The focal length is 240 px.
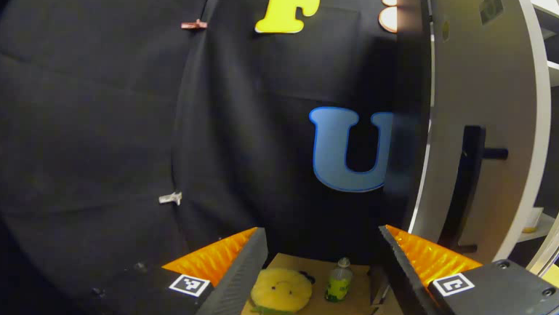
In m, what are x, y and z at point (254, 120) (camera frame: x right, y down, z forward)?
(-0.093, -0.147, 0.815)

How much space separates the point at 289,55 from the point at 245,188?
57.4 cm

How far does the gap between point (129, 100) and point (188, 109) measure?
0.841 feet

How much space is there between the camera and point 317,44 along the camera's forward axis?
28.67 inches

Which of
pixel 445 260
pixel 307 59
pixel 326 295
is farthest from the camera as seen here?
pixel 307 59

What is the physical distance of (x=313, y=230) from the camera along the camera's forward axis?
0.84m

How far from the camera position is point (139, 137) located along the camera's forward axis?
2.242 feet

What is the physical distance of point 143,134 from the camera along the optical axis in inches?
27.43

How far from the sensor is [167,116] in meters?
0.79

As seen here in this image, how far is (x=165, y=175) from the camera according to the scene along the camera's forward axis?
807 mm

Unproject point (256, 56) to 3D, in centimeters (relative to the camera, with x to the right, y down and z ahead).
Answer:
(-9.7, -41.8, 78.5)

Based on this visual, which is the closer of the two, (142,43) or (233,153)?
(142,43)

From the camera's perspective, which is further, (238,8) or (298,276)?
(238,8)

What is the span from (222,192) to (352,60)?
0.73 m

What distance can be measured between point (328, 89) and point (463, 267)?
29.54 inches

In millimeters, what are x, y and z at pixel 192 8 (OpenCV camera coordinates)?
(-406, -666, 731)

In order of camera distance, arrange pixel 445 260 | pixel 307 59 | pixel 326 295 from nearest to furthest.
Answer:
pixel 445 260 < pixel 326 295 < pixel 307 59

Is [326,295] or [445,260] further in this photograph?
[326,295]

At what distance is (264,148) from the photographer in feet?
2.71

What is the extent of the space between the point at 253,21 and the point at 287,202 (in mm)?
804

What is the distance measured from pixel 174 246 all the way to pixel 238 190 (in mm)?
411

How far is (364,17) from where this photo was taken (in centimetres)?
67.1

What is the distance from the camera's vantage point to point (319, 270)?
787mm
